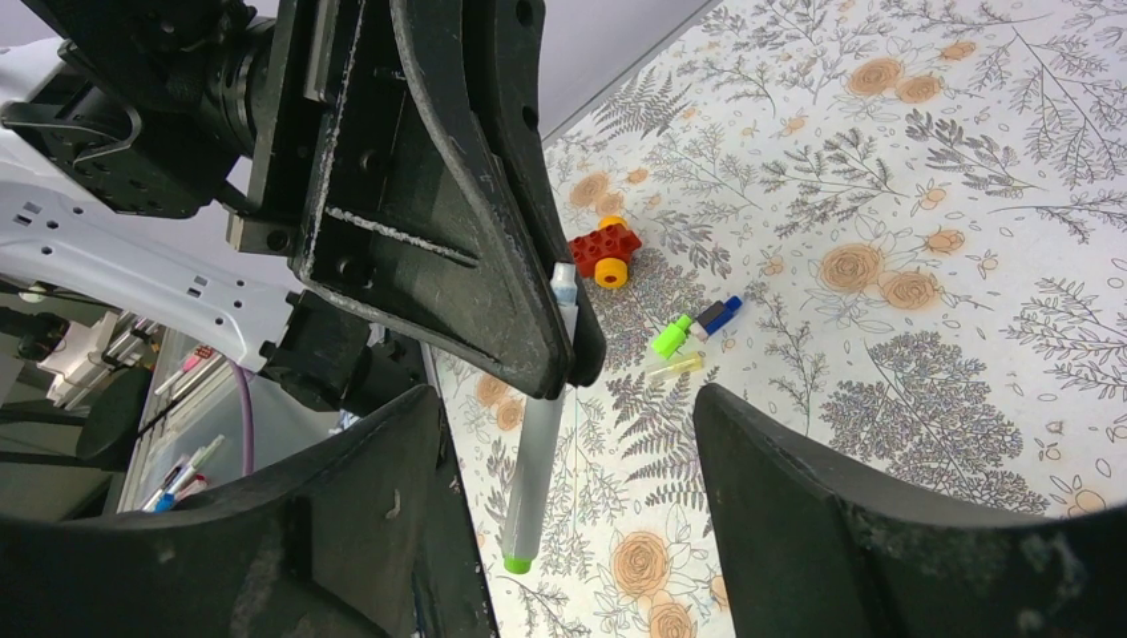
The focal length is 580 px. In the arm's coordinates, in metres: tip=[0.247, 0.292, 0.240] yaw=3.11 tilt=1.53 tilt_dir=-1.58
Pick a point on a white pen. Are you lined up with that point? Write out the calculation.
White pen: at (537, 465)
Where the gripper would land if lowered straight down: (565, 396)
Error right in the picture ≈ -0.009 m
Error up in the picture ≈ -0.017 m
Picture right, in the arm's axes = (cos(yaw), sin(yaw)) = (cos(3.11), sin(3.11)) = (-1.000, 0.032)
Picture up, in the arm's axes = (-sin(yaw), cos(yaw)) = (-0.032, -1.000)
Move = error right × picture right + error up × picture up = -0.009 × (-1.000, 0.032) + (-0.017) × (-0.032, -1.000) = (0.010, 0.017) m
Goal = tip + move = (0.247, 0.292) + (0.010, 0.017) = (0.257, 0.309) m
Length of the move = √(0.010² + 0.017²) = 0.01972 m
Lined up (within 0.02 m)? 0.01972 < 0.02, so yes
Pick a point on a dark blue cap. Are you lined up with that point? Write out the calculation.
Dark blue cap: at (719, 315)
Where the gripper would land if lowered straight down: (565, 396)
Error right in the picture ≈ -0.013 m (measured parallel to the ground, though from here the point appears right of the landing spot)
Error up in the picture ≈ 0.177 m
Picture right, in the arm's axes = (cos(yaw), sin(yaw)) = (cos(3.11), sin(3.11)) = (-1.000, 0.032)
Picture up, in the arm's axes = (-sin(yaw), cos(yaw)) = (-0.032, -1.000)
Move = error right × picture right + error up × picture up = -0.013 × (-1.000, 0.032) + 0.177 × (-0.032, -1.000) = (0.007, -0.177) m
Goal = tip + move = (0.247, 0.292) + (0.007, -0.177) = (0.254, 0.115) m
Length of the move = √(0.007² + (-0.177)²) = 0.177 m
Lined up (within 0.02 m)? 0.177 ≥ 0.02, so no
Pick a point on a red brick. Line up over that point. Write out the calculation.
Red brick: at (606, 246)
Where the gripper would land if lowered straight down: (565, 396)
Error right in the picture ≈ -0.088 m (measured parallel to the ground, though from here the point appears right of the landing spot)
Error up in the picture ≈ 0.267 m
Picture right, in the arm's axes = (cos(yaw), sin(yaw)) = (cos(3.11), sin(3.11)) = (-1.000, 0.032)
Picture up, in the arm's axes = (-sin(yaw), cos(yaw)) = (-0.032, -1.000)
Move = error right × picture right + error up × picture up = -0.088 × (-1.000, 0.032) + 0.267 × (-0.032, -1.000) = (0.079, -0.270) m
Goal = tip + move = (0.247, 0.292) + (0.079, -0.270) = (0.326, 0.022) m
Length of the move = √(0.079² + (-0.270)²) = 0.281 m
Lined up to begin with (within 0.02 m)? 0.281 ≥ 0.02, so no
